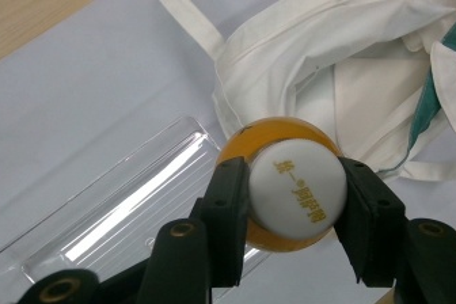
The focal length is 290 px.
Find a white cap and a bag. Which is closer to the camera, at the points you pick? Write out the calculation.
White cap: at (296, 185), depth ≈ 9.1 cm
Bag: at (356, 65), depth ≈ 36.8 cm
Depths: 9.1 < 36.8
Closer to the camera: white cap
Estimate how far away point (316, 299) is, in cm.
35.6
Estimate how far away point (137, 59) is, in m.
0.35
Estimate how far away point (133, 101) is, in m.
0.34
